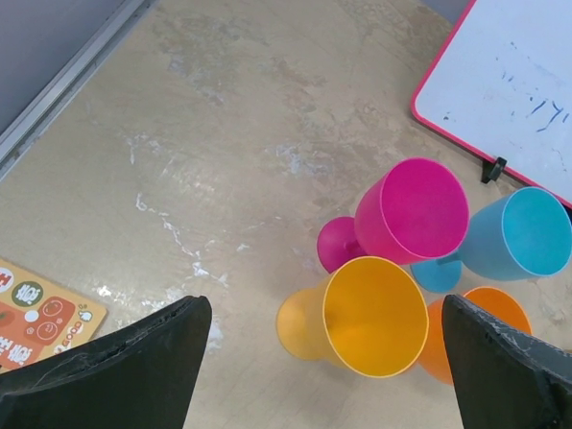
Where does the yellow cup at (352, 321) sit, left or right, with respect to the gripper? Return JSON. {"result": "right"}
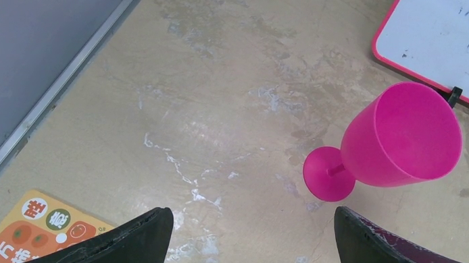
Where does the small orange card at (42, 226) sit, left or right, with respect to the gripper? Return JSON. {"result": "left"}
